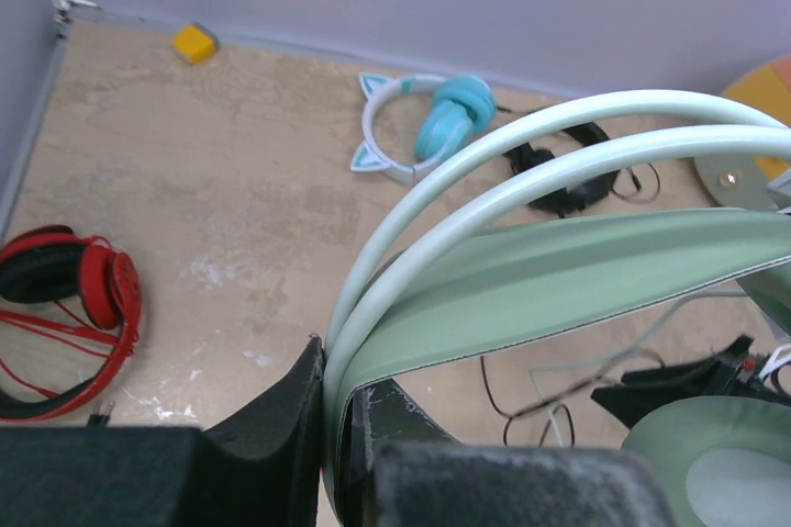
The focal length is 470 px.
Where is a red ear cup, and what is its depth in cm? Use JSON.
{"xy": [100, 306], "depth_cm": 44.1}
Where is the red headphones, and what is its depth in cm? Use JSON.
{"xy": [51, 266], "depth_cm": 43.7}
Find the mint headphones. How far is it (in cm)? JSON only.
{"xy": [461, 114], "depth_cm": 61.8}
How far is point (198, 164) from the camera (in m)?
0.592
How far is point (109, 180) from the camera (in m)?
0.559
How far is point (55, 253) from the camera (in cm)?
44.0
